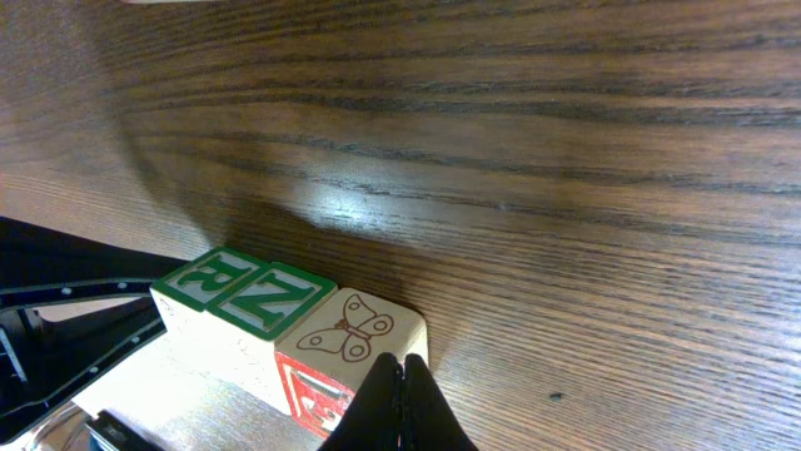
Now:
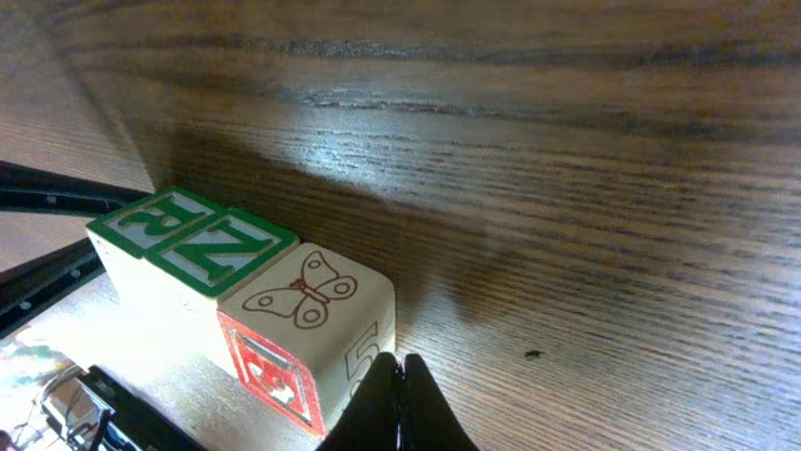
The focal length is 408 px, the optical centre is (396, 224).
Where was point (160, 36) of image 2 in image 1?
[228, 130]
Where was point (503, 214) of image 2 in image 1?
[529, 283]
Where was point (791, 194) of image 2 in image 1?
[748, 277]
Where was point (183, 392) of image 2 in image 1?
[204, 436]
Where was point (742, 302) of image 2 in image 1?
[723, 354]
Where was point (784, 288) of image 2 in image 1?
[752, 344]
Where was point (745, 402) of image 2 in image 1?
[734, 433]
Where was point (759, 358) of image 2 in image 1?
[740, 398]
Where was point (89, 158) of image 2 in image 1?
[138, 220]
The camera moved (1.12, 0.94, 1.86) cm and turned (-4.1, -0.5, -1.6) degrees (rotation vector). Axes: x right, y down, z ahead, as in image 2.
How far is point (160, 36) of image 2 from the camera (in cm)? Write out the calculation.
In image 1: (228, 130)
Lens distortion: small
Without the rotation = (228, 130) rotated by (4.1, 0.5, 1.6) degrees = (232, 94)
Disparity in x = 232 - 160 = 72 px
Pixels from centre = 232 - 396 = -164 px
Depth = (focal length * move right - pixels from centre * move ahead) / disparity = (408 * 1.12 - (-164) * 1.86) / 72 = (456.96 - (-305.04)) / 72 = 762 / 72 = 10.6 cm
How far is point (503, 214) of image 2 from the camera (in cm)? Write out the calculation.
In image 1: (529, 283)
Lens distortion: small
Without the rotation = (529, 283) rotated by (4.1, 0.5, 1.6) degrees = (531, 257)
Disparity in y = 257 - 214 = 43 px
Pixels from centre = 257 - 224 = 33 px
Depth = (focal length * move down - pixels from centre * move ahead) / disparity = (408 * 0.94 - 33 * 1.86) / 43 = (383.52 - 61.38) / 43 = 322.14 / 43 = 7.5 cm
